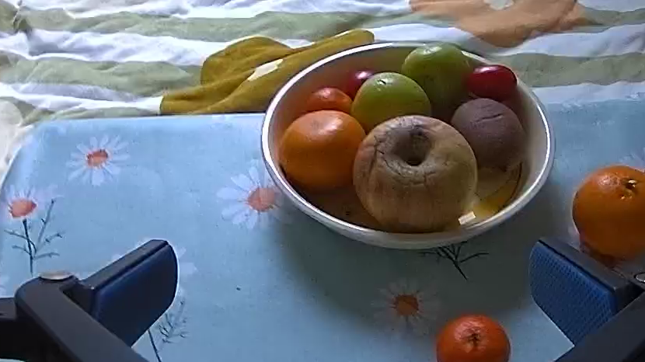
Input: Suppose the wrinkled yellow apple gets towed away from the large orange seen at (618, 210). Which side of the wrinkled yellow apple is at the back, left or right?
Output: right
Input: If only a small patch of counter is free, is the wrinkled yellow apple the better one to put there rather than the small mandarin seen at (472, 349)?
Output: no
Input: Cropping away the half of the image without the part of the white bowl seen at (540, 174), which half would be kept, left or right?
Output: right
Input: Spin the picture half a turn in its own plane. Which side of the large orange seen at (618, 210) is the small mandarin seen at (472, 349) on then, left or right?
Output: right
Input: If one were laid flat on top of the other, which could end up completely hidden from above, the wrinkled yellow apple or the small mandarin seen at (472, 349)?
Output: the small mandarin
